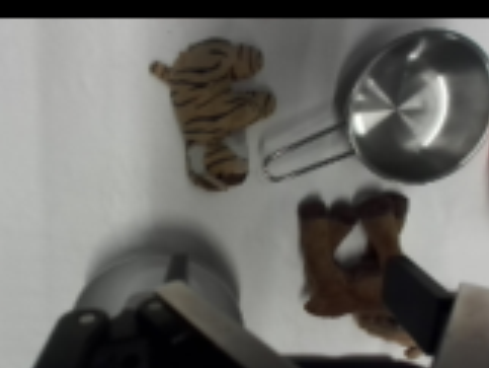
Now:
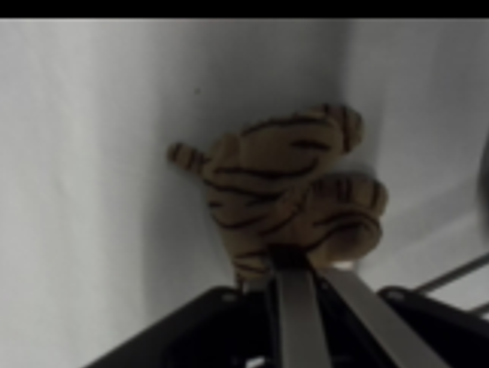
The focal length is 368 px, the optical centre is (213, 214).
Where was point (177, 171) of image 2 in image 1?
[155, 78]
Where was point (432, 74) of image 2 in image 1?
[305, 32]
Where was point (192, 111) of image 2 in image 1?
[166, 43]
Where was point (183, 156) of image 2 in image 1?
[159, 69]
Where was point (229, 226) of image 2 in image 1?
[180, 104]
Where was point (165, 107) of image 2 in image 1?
[150, 40]
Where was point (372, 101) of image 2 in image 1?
[270, 46]
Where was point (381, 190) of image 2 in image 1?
[272, 97]
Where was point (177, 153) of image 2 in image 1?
[155, 67]
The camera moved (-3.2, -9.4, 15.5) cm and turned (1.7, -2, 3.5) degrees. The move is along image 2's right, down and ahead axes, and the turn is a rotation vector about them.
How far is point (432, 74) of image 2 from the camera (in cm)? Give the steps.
In image 1: (305, 32)
Lens distortion: small
Corrected for the turn = (305, 32) rotated by (-1.7, 2, -3.5) degrees = (306, 38)
Shift in x = 306 - 432 = -126 px
Pixels from centre = 306 - 213 = 93 px
Depth = (focal length × move right - pixels from centre × move ahead) / shift = (368 × (-3.2) - 93 × 15.5) / (-126) = (-1177.6 - 1441.5) / (-126) = -2619.1 / (-126) = 20.8 cm
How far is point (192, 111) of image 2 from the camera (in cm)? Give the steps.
In image 1: (166, 43)
Lens distortion: small
Corrected for the turn = (166, 43) rotated by (-1.7, 2, -3.5) degrees = (170, 60)
Shift in y = 60 - 111 = -51 px
Pixels from centre = 60 - 214 = -154 px
Depth = (focal length × move down - pixels from centre × move ahead) / shift = (368 × (-9.4) - (-154) × 15.5) / (-51) = (-3459.2 - (-2387)) / (-51) = -1072.2 / (-51) = 21.0 cm
